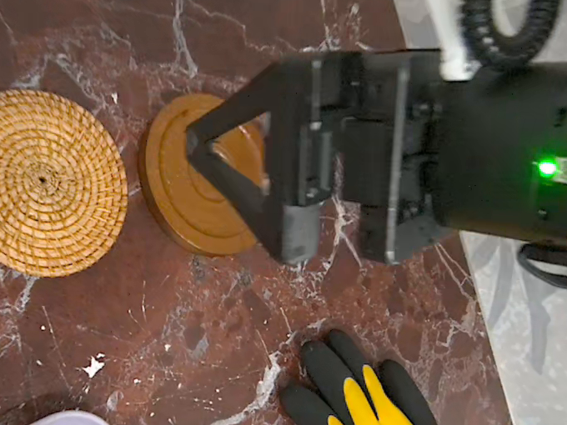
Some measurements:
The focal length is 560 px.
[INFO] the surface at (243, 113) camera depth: 8.5 inches.
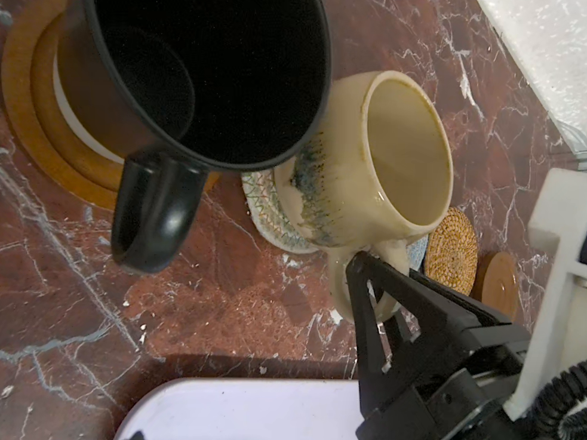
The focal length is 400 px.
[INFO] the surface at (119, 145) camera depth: 6.4 inches.
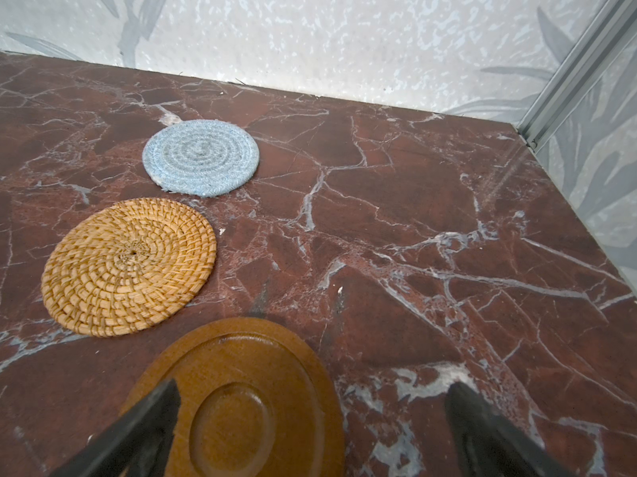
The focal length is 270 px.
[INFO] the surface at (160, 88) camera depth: 12.9 inches.
